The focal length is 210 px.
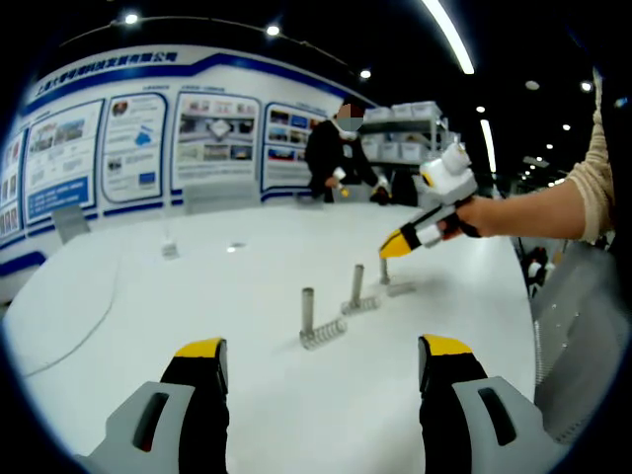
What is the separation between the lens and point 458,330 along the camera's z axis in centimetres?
20.6

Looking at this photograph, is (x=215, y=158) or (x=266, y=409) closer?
(x=266, y=409)

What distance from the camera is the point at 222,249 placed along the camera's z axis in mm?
450

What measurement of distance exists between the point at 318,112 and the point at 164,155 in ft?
6.48

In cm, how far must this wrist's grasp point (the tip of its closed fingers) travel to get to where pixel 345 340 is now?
10.4

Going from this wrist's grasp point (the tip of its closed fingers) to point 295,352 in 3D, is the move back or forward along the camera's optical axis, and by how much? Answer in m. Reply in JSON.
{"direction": "forward", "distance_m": 0.069}

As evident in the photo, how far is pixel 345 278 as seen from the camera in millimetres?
348

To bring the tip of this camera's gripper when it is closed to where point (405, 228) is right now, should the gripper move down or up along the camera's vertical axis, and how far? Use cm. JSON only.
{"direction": "up", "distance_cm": 7.9}

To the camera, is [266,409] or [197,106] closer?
[266,409]

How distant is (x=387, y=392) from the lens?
0.449 feet

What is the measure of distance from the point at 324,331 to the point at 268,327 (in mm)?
63

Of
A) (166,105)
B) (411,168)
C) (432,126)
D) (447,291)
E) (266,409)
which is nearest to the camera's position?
(266,409)

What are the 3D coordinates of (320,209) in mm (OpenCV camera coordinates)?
(5, -170, 1099)

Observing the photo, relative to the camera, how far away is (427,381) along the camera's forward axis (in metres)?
0.07

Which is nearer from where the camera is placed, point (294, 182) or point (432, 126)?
point (432, 126)

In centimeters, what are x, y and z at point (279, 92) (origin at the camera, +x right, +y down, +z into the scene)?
(-47.0, -178.2, 200.1)

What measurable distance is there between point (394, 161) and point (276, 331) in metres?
2.61

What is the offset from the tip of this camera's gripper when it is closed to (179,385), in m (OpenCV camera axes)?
(-0.059, -0.002, -0.061)

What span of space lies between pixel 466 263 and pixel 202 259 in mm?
614

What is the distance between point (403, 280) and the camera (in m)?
0.34

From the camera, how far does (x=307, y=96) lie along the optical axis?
7.361 feet

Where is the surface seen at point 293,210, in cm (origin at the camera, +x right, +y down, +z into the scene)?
(-12.8, -15.6, 103.1)

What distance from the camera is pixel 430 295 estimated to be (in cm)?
29.2

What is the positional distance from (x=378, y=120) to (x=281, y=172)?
1.37 m

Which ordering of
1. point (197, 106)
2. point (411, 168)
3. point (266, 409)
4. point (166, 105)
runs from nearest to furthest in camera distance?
point (266, 409) → point (166, 105) → point (197, 106) → point (411, 168)

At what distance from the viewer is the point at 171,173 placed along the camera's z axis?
154.8cm

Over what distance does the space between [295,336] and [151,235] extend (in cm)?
60.9
